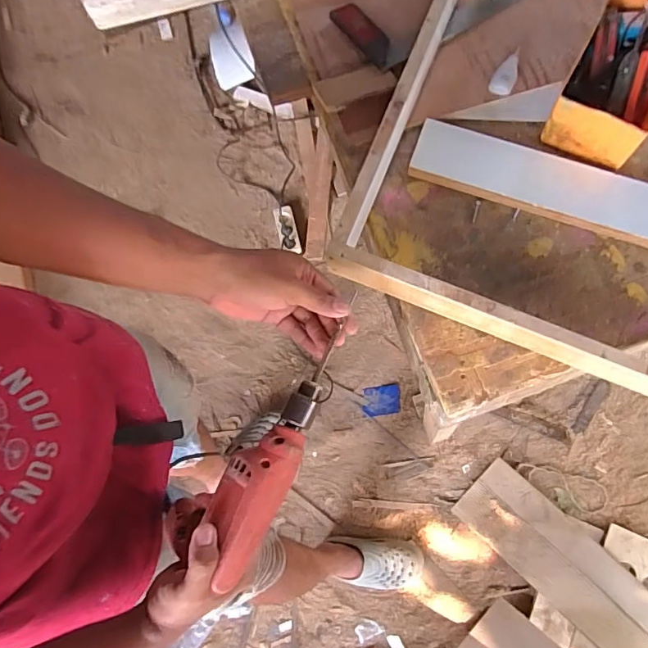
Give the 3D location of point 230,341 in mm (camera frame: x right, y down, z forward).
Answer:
(-268, 66, 1522)

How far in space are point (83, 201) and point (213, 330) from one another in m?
1.114

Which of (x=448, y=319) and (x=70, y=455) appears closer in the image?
(x=70, y=455)

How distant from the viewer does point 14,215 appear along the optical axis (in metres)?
0.420

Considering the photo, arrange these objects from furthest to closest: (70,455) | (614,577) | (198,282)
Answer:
(614,577) → (198,282) → (70,455)

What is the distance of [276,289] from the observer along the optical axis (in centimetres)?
47.9

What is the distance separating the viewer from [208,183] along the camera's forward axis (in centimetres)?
172.3

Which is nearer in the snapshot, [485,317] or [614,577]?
[485,317]

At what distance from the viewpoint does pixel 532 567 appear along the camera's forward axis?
1091mm

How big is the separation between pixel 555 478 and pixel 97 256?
1200 mm

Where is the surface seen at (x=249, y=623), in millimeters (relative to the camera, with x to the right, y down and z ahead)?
(-189, 785, 1197)

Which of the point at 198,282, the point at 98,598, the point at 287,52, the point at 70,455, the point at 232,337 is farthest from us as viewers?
the point at 232,337

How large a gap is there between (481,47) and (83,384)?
0.673 m

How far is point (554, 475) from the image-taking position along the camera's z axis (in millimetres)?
1181

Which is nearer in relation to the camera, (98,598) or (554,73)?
(98,598)

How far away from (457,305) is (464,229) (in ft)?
0.436

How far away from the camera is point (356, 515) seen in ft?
4.045

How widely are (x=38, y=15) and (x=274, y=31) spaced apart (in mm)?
1536

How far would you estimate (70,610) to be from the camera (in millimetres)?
507

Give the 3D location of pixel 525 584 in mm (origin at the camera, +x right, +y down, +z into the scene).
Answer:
(520, 674, 1084)

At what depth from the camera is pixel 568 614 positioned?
103.4 cm

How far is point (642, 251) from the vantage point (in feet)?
1.887

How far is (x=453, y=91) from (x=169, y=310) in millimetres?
1142
